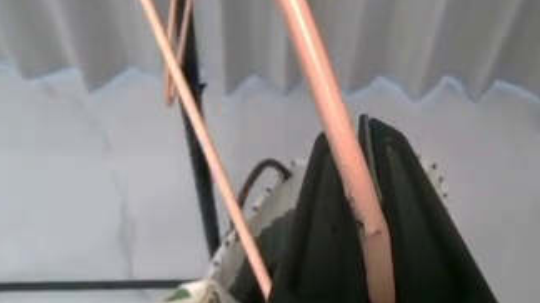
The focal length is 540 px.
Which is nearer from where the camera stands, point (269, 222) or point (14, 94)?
point (269, 222)

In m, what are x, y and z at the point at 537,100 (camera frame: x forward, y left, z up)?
(1.635, -0.842, 0.159)

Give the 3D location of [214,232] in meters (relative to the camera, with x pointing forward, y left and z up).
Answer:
(0.912, 0.091, -0.135)

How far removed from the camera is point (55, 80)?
65.02 inches

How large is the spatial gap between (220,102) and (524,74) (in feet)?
3.045

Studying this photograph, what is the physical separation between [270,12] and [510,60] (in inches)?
29.13

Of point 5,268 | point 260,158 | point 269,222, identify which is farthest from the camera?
point 260,158

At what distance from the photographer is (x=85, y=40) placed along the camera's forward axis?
1.536 meters

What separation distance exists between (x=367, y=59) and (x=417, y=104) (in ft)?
0.724

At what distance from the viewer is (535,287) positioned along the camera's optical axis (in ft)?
4.128

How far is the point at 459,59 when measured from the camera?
155.1 cm

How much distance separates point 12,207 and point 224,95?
636 mm

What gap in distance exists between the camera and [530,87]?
1.631 m

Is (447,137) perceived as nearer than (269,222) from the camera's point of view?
No

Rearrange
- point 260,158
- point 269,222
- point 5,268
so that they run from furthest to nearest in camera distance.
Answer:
point 260,158 > point 5,268 > point 269,222

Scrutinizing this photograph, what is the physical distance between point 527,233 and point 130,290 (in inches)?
39.00

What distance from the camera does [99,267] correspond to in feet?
4.238

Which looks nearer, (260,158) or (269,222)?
(269,222)

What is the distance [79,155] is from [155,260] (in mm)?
394

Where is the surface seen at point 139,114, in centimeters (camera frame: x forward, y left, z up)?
(158.5, 37.1, 10.7)

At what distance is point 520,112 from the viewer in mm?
1607

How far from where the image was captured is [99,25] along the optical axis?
152.5cm

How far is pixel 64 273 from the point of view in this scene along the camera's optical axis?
1282 mm
